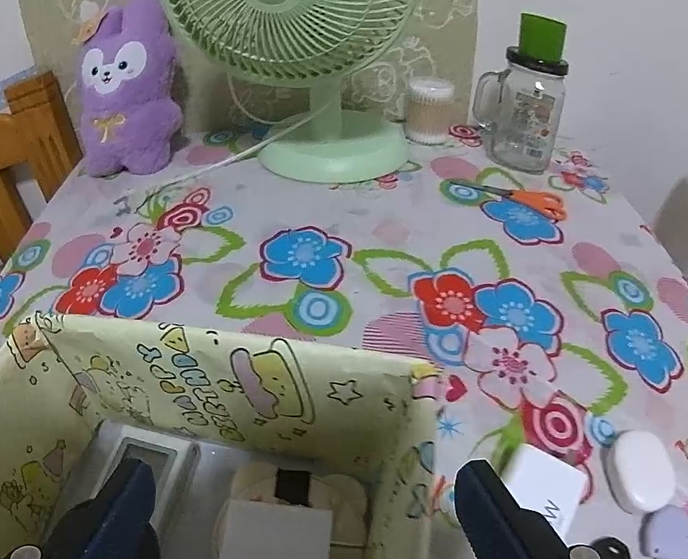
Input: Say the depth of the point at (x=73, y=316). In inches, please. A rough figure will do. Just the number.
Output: 7
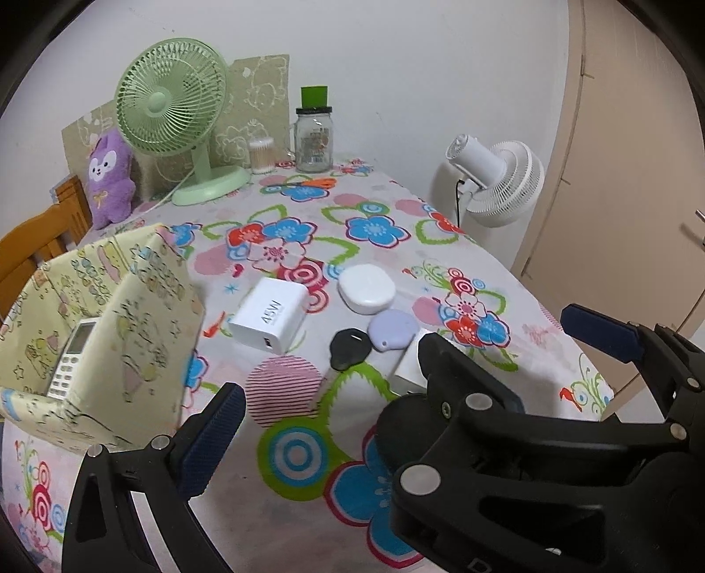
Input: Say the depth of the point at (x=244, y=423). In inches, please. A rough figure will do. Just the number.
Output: 6
